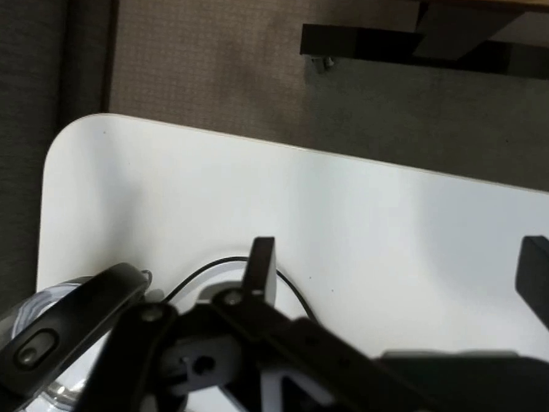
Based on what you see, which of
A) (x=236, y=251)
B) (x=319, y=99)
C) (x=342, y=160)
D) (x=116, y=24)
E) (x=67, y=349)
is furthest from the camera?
(x=116, y=24)

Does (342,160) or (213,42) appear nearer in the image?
(342,160)

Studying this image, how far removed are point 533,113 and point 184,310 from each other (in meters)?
1.041

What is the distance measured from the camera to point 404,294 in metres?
0.484

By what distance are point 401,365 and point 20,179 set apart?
1.102 m

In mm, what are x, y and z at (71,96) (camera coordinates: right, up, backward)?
(-514, 280, -1197)

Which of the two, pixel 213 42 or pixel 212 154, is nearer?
pixel 212 154

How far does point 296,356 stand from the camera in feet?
0.285

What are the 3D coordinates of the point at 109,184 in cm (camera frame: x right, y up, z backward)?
(-18.7, 2.4, -53.4)

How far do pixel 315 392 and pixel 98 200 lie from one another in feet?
1.661

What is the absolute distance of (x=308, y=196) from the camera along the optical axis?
1.604 ft

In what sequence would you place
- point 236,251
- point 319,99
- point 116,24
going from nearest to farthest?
point 236,251
point 319,99
point 116,24

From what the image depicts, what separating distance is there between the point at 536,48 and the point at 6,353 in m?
1.214

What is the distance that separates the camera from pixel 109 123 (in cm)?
52.5

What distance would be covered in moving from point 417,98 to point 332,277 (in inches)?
33.08

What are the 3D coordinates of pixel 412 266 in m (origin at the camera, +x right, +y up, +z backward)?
(0.149, -0.066, -0.478)

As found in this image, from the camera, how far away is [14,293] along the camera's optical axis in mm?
1075

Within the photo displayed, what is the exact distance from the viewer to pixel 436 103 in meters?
1.172

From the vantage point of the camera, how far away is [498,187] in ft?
1.472

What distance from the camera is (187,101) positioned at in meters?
1.322

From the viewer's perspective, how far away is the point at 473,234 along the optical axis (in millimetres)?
460

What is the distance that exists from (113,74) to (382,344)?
3.836 ft

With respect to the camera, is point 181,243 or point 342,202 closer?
point 342,202
